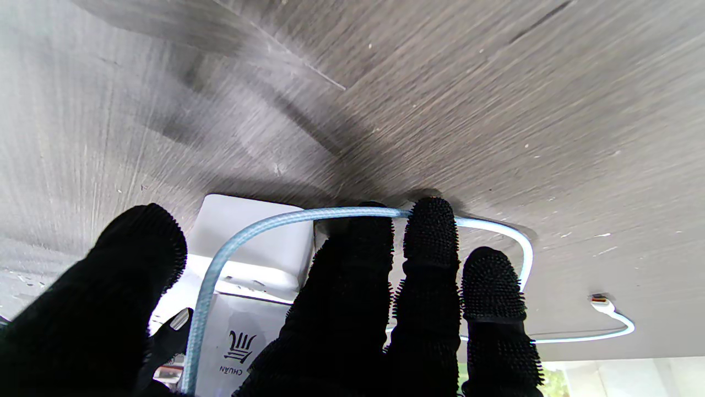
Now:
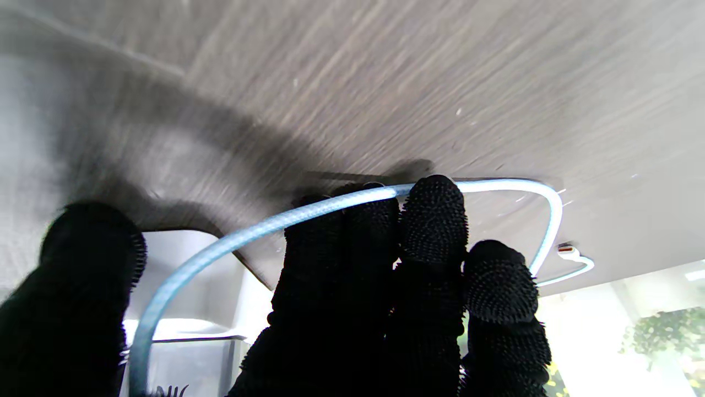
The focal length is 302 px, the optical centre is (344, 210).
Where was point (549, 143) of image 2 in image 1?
[598, 184]
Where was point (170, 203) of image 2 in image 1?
[285, 181]
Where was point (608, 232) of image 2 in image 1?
[652, 292]
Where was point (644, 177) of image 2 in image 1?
[688, 236]
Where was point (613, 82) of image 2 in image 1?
[657, 141]
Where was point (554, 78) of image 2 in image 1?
[607, 131]
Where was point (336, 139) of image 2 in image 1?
[427, 152]
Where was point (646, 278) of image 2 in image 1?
[696, 364]
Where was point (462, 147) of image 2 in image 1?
[523, 175]
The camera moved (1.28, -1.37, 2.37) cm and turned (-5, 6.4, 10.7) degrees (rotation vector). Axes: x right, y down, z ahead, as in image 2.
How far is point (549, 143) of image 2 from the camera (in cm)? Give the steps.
In image 1: (598, 184)
Lens distortion: small
With the camera's turn undone = (598, 184) rotated by (5, -6.4, -10.7) degrees = (538, 119)
Disparity in y = 119 - 143 = -24 px
Pixels from centre = 119 - 210 = -91 px
Depth = (focal length × move down - pixels from centre × move ahead) / disparity = (302 × (-1.37) - (-91) × 2.37) / (-24) = (-413.74 - (-215.67)) / (-24) = -198.07 / (-24) = 8.3 cm
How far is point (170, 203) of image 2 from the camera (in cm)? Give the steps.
In image 1: (285, 181)
Lens distortion: small
With the camera's turn undone = (285, 181) rotated by (5, -6.4, -10.7) degrees = (241, 168)
Disparity in x = 241 - 170 = 71 px
Pixels from centre = 241 - 344 = -103 px
Depth = (focal length × move right - pixels from centre × move ahead) / disparity = (302 × 1.28 - (-103) × 2.37) / 71 = (386.56 - (-244.11)) / 71 = 630.67 / 71 = 8.9 cm
